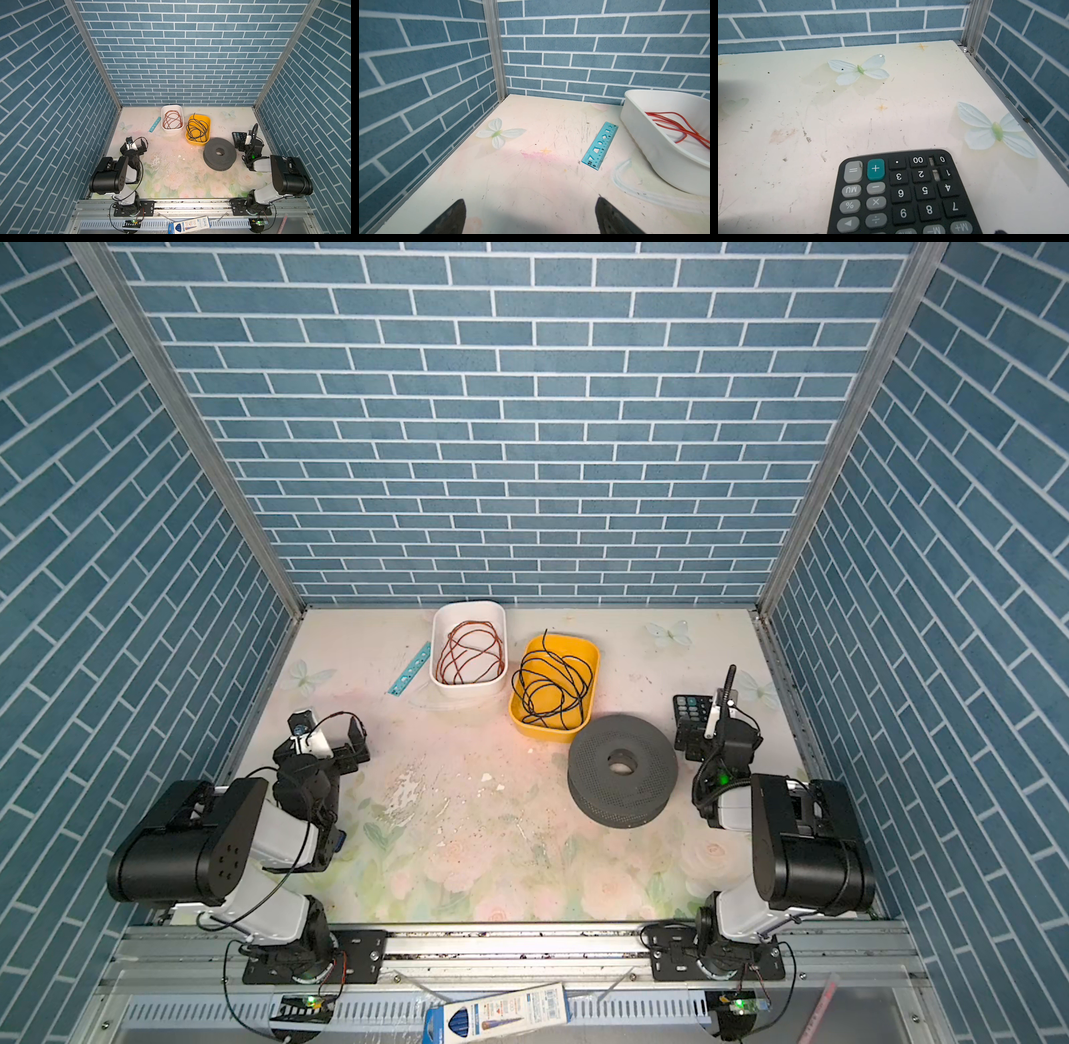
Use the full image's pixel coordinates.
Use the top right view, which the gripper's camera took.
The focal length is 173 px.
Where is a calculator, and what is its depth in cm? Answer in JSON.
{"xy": [902, 207], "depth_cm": 14.3}
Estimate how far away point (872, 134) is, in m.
0.22
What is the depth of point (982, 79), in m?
0.30
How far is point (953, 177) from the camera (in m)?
0.16
